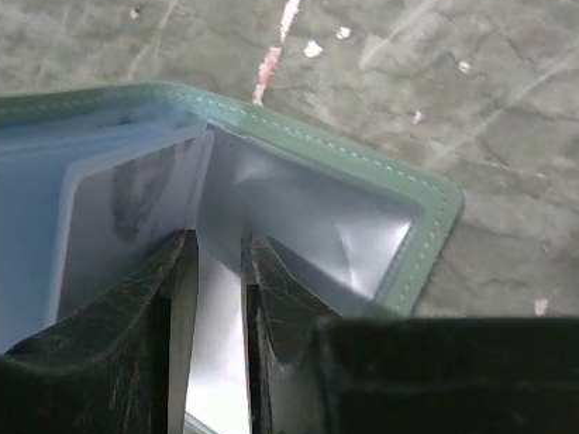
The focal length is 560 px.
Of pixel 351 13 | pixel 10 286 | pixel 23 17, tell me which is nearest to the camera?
pixel 10 286

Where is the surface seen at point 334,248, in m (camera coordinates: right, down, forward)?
(0.012, 0.008, 0.149)

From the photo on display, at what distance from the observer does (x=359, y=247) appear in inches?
5.76

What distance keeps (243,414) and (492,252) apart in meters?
0.090

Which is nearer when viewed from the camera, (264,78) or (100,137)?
(100,137)

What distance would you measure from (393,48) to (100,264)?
8.5cm

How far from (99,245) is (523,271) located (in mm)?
98

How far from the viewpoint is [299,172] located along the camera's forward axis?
14.6cm

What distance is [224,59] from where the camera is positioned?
145 mm

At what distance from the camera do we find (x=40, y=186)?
105 millimetres

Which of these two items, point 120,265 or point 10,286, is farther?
point 120,265

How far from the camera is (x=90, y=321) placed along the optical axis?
86 mm

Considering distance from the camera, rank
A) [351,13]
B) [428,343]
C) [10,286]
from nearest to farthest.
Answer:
[428,343] < [10,286] < [351,13]

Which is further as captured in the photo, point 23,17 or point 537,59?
point 23,17

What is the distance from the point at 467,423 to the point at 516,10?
11.0cm

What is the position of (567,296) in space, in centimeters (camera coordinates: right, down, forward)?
(6.3, 1.8, 13.2)

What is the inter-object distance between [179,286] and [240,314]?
0.181ft

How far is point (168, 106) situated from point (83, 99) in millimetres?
36

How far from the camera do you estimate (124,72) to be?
0.513 feet

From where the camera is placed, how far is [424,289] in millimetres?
143

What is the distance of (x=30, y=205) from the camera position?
105 mm

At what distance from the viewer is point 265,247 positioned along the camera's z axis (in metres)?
0.132

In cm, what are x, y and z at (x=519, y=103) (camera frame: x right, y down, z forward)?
(5.0, -2.5, 12.5)
